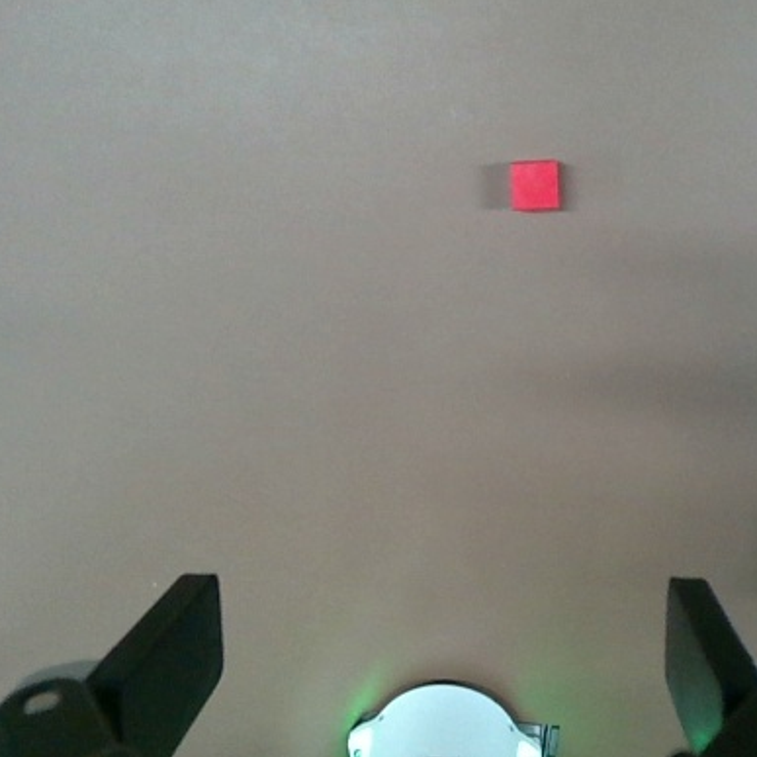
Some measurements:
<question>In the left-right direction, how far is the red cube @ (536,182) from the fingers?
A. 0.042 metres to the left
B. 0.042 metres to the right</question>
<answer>B</answer>
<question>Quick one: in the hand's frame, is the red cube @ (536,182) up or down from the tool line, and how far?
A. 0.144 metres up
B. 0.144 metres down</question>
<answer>A</answer>
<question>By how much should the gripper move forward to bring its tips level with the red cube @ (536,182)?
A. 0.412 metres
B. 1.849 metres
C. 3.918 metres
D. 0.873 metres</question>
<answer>A</answer>
